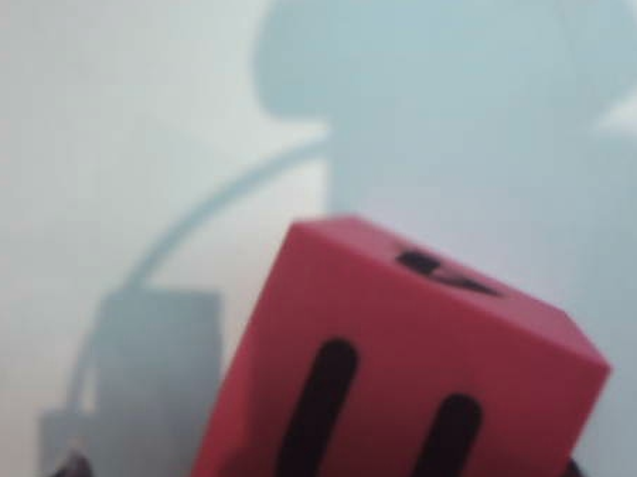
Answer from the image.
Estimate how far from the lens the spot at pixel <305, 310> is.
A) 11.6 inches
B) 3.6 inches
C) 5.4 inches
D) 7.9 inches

B

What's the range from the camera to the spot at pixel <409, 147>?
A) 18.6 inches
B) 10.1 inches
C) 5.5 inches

C

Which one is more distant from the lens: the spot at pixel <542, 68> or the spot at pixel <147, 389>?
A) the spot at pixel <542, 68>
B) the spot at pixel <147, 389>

B

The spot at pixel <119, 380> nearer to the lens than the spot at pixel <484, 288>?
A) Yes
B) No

B

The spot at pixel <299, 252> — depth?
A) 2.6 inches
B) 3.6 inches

B

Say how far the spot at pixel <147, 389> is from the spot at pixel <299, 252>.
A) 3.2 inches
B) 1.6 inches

A

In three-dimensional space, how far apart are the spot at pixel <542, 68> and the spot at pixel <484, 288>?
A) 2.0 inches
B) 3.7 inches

A

